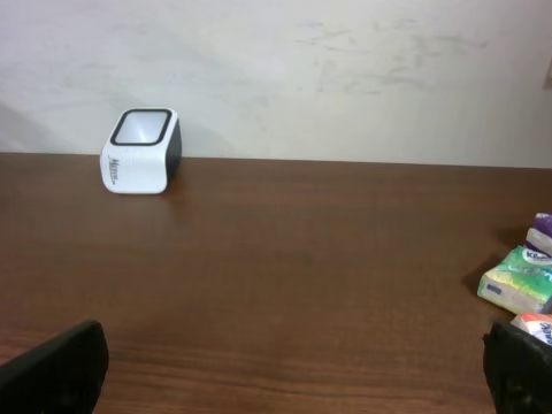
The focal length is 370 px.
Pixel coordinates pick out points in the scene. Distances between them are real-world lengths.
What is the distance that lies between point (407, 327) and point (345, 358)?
6.4 centimetres

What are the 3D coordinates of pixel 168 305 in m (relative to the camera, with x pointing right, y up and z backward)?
(-0.097, -0.089, -0.341)

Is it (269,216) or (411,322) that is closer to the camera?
(411,322)

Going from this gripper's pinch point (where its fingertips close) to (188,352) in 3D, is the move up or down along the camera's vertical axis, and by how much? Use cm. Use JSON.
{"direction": "down", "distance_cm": 8.0}

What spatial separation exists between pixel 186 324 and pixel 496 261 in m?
0.317

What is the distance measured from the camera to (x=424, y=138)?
583 mm

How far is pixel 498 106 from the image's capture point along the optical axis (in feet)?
1.787

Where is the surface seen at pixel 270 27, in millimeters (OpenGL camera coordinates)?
(-7, 255, -527)

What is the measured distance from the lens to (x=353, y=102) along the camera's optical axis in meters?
0.567

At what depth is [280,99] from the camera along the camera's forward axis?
577mm

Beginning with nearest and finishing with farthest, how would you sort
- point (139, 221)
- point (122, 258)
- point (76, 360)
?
point (76, 360) < point (122, 258) < point (139, 221)

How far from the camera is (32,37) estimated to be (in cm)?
57.2

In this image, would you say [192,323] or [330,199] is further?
[330,199]

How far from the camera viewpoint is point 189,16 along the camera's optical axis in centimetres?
53.3

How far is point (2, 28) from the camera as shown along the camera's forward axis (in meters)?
0.570

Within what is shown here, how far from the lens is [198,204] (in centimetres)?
50.2

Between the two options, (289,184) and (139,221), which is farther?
(289,184)

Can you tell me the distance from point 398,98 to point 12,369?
0.574m

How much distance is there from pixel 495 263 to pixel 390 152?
0.879 ft

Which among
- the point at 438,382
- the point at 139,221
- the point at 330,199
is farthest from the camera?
the point at 330,199

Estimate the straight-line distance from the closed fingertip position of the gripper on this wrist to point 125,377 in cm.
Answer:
23.4

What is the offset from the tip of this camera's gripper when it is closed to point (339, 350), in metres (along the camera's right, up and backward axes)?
(0.047, -0.079, -0.199)

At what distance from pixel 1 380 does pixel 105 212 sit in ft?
1.495

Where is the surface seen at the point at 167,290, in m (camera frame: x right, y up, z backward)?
(-0.103, -0.079, -0.358)

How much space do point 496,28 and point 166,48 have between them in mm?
469

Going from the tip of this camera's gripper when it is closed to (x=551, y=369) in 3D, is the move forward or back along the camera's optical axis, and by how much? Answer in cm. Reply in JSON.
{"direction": "back", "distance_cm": 2.6}

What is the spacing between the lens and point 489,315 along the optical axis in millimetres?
320
